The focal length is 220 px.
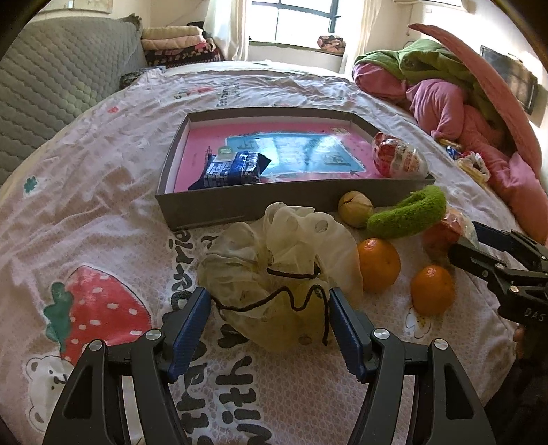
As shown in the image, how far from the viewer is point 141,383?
4.2 centimetres

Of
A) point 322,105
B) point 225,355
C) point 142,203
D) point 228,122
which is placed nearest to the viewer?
point 225,355

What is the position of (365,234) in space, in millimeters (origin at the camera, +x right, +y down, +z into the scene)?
(80, 10, 175)

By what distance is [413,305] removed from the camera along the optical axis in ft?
0.43

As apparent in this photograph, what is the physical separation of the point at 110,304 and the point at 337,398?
15.3 cm

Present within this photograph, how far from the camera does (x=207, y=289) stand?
11.3cm

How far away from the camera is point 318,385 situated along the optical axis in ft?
0.32

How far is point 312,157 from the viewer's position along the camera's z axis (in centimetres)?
26.1

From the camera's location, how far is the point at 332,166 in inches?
9.90

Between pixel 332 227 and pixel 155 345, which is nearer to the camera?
pixel 155 345

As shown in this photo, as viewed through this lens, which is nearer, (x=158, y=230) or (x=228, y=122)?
(x=158, y=230)

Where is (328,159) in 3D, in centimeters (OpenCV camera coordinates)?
(7.0, -8.2, 26.4)

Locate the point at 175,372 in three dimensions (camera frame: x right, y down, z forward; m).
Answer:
(-0.035, 0.053, 0.057)

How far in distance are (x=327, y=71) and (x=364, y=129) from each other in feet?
4.17

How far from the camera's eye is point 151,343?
61mm

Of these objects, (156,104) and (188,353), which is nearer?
(188,353)

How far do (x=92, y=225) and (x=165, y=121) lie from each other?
0.844 ft

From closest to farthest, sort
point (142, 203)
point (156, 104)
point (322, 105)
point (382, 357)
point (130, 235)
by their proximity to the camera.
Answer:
point (382, 357) < point (130, 235) < point (142, 203) < point (156, 104) < point (322, 105)

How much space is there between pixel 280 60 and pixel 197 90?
243.6cm

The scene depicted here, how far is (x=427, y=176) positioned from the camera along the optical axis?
0.22 metres

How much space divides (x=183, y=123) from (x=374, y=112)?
1.711 feet

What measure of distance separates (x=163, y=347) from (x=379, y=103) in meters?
0.74

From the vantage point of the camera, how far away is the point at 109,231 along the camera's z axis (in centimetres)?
15.5
